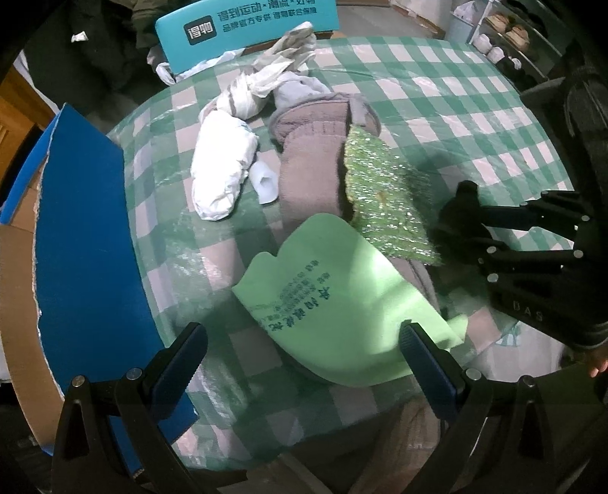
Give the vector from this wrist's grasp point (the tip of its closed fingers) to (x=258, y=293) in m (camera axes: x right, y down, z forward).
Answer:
(-0.029, -0.010, 0.019)

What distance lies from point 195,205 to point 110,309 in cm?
9.9

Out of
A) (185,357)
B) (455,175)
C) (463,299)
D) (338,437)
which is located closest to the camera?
(185,357)

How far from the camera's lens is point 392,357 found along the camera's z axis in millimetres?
112

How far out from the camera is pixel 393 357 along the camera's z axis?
11.2 centimetres

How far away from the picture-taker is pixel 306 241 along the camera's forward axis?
0.130 meters

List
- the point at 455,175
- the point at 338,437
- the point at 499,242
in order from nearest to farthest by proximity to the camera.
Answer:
the point at 499,242, the point at 338,437, the point at 455,175

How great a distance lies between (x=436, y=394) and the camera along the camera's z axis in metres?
0.063

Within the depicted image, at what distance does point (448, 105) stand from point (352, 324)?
0.296m

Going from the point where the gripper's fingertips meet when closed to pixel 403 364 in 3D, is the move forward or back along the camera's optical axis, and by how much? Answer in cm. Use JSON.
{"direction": "back", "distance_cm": 1.8}

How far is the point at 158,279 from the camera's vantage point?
0.538 feet

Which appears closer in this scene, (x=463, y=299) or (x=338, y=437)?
(x=338, y=437)

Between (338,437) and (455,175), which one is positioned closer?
(338,437)

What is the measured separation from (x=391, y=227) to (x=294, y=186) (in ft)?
0.216

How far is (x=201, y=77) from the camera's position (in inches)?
7.93

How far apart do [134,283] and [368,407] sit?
0.209 meters

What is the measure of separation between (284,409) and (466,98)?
421mm

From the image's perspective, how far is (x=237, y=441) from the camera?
5.31 inches

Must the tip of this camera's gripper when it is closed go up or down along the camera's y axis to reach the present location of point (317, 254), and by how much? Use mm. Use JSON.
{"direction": "up", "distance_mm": 35}

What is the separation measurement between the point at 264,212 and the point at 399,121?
17.8 cm

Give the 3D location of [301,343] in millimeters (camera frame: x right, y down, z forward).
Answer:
(-1, 52, 132)

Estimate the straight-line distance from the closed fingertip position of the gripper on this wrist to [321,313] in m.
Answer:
0.011

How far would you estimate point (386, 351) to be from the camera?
112 mm

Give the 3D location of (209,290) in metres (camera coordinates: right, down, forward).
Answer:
(-0.070, 0.026, 0.165)

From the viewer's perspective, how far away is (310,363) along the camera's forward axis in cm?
12.7

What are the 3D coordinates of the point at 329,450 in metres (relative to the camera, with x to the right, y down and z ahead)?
(0.021, 0.151, 0.134)

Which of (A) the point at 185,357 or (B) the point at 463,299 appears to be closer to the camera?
(A) the point at 185,357
